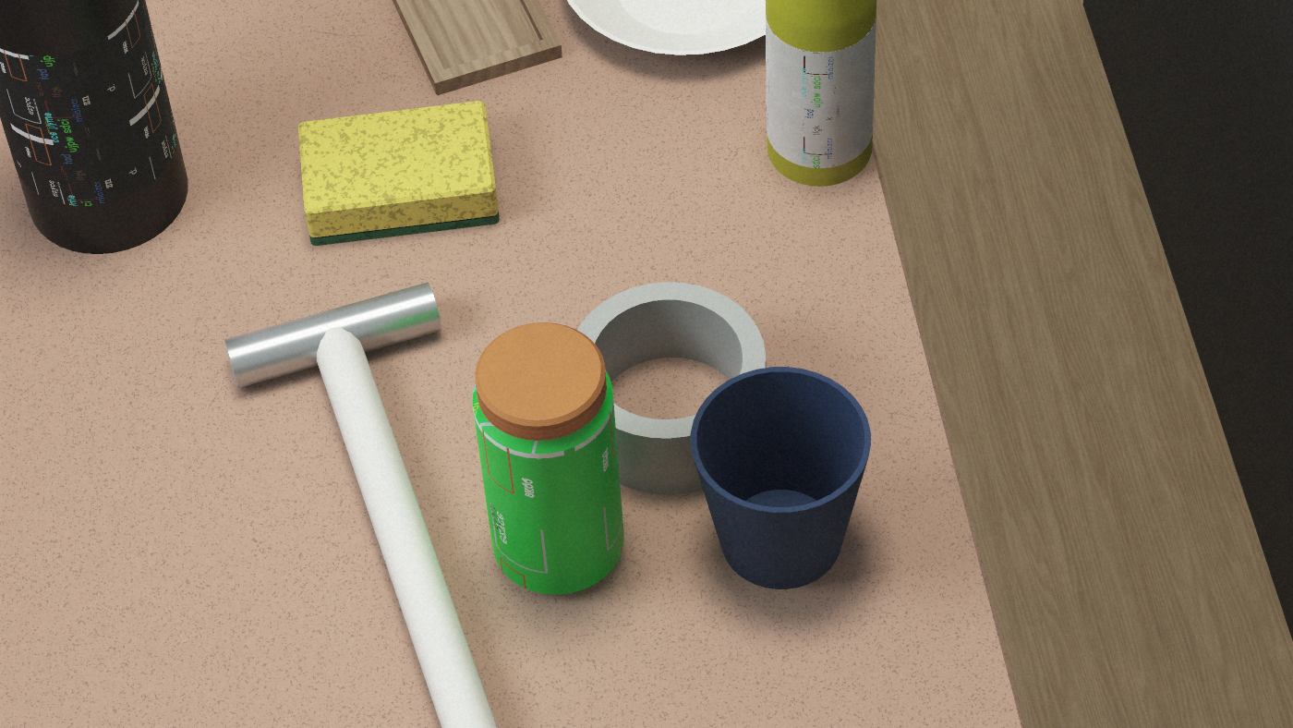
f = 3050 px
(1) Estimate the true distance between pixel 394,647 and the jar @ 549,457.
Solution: 0.15 m
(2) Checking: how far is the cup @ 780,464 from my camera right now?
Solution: 1.52 m
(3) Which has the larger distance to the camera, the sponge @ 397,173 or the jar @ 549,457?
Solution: The sponge
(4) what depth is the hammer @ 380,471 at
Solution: 1.52 m
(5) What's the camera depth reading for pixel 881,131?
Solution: 2.62 m
